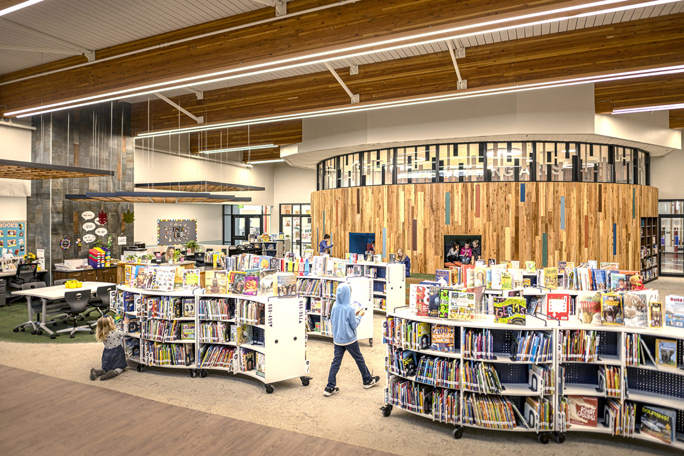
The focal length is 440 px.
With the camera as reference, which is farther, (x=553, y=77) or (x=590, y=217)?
(x=590, y=217)

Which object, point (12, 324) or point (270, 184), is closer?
point (12, 324)

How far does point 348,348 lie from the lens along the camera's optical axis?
19.5ft

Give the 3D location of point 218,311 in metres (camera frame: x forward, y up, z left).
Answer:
(6.68, -1.26, 1.87)

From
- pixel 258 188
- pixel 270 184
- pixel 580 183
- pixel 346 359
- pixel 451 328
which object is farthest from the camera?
pixel 270 184

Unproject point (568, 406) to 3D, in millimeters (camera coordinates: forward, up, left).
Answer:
(4760, -1904, -2417)

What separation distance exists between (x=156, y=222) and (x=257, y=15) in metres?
13.9

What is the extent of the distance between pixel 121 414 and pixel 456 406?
3933 millimetres

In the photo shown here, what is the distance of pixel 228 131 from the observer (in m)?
17.5

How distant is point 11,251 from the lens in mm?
12614

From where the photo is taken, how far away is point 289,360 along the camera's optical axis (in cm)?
627

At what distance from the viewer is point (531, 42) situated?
8.73m

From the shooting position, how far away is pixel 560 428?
467 centimetres

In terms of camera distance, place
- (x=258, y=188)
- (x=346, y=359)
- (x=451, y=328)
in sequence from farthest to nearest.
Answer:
(x=258, y=188) → (x=346, y=359) → (x=451, y=328)

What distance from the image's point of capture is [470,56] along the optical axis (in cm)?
916

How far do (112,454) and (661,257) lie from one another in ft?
66.2

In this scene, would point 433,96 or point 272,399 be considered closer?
point 272,399

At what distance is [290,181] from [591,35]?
1862 centimetres

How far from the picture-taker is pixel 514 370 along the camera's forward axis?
4.99 m

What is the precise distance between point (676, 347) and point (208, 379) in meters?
5.89

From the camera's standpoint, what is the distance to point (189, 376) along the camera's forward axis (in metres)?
6.77

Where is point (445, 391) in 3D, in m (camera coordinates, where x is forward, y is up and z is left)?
(4.97, -1.83, -1.16)

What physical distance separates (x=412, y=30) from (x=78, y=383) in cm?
674
